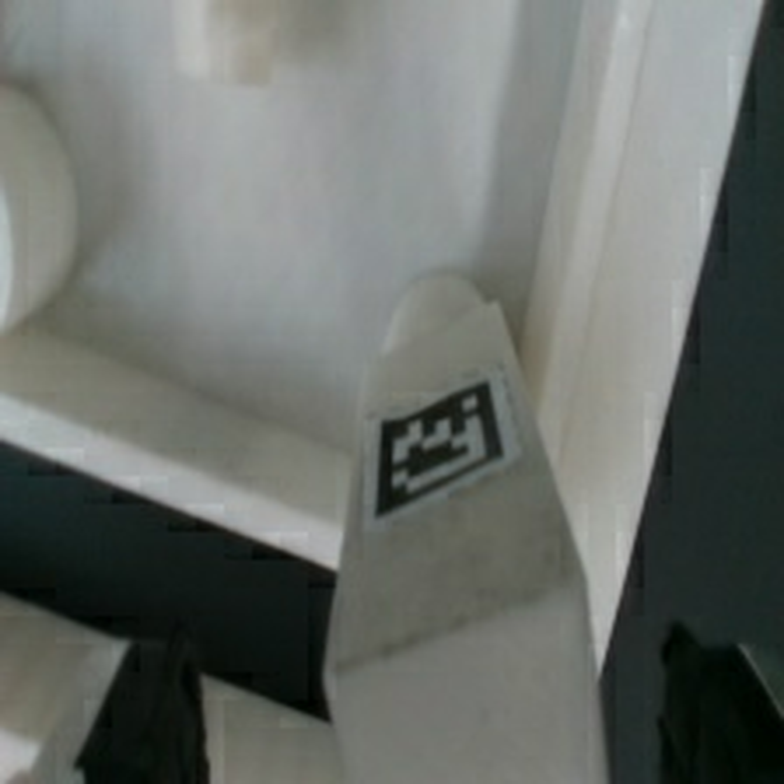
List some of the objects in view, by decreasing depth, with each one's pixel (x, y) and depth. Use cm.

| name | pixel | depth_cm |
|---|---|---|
| white tray | [246, 257] | 14.5 |
| white round object | [435, 302] | 13.6 |
| white round object | [36, 180] | 13.6 |
| white block with marker | [460, 645] | 6.2 |

